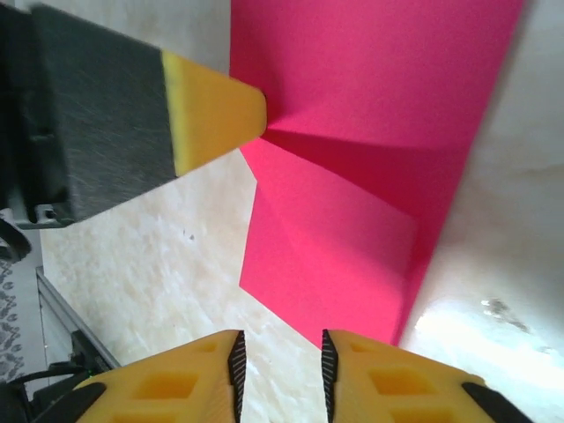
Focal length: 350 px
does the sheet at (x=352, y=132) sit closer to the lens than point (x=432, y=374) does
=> No
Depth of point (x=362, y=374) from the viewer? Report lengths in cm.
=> Roughly 6.7 cm
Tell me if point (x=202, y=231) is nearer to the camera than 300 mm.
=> Yes
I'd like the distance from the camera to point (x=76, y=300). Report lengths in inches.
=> Roughly 17.7 in
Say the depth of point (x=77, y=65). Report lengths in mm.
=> Roughly 90 mm
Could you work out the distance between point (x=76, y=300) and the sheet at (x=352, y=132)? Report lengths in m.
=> Roughly 0.455 m
